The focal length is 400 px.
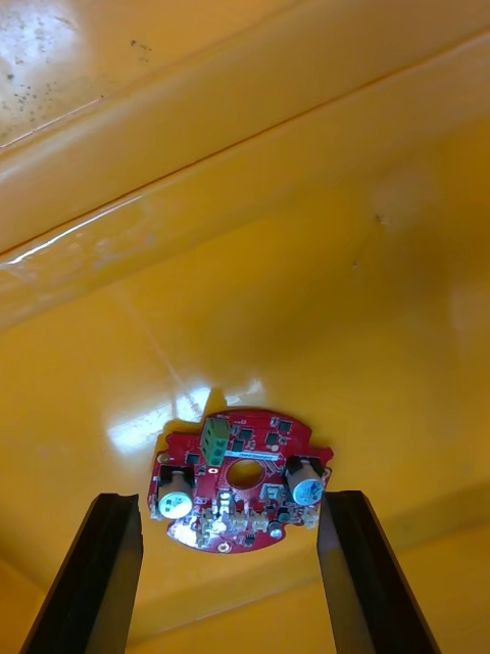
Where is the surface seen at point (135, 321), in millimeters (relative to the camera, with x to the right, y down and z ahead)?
(-41, 2, 163)

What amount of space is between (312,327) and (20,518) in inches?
7.31

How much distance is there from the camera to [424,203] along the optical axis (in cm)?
15.2

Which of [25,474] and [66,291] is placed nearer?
[66,291]

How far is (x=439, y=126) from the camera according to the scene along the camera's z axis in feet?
0.256

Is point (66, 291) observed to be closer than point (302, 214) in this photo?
Yes

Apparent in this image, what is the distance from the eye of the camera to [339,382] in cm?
19.0

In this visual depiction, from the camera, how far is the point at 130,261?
83 mm

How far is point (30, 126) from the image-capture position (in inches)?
4.93

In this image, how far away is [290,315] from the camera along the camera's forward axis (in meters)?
0.169

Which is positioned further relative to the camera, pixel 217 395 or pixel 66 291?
pixel 217 395

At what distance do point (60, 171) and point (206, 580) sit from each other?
0.274m

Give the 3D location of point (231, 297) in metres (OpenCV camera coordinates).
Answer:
(-0.002, -0.008, 0.162)

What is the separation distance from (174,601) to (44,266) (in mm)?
275

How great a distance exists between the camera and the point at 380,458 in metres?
0.219

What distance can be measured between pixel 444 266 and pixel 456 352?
0.048m

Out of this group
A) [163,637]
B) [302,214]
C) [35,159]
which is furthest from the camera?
[163,637]

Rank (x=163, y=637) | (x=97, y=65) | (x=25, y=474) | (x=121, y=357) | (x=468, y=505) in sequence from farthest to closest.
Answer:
(x=163, y=637), (x=468, y=505), (x=25, y=474), (x=121, y=357), (x=97, y=65)

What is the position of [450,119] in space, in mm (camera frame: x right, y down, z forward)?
(42, -39, 78)

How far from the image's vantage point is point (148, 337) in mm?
167

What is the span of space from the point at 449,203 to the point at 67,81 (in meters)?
0.140

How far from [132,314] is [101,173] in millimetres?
92

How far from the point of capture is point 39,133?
4.98 inches
